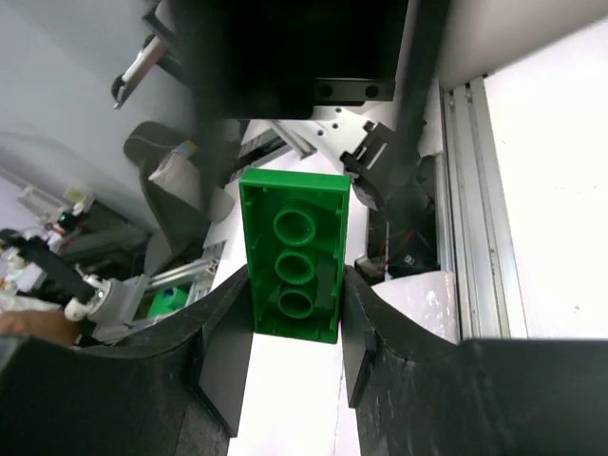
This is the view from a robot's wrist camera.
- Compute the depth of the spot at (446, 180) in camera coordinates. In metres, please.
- 0.540 m
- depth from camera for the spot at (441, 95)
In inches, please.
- 25.8 in
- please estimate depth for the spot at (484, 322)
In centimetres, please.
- 39.6 cm
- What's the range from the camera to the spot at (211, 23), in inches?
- 5.4 in
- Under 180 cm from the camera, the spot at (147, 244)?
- nope
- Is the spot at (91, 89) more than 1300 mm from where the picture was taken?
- yep
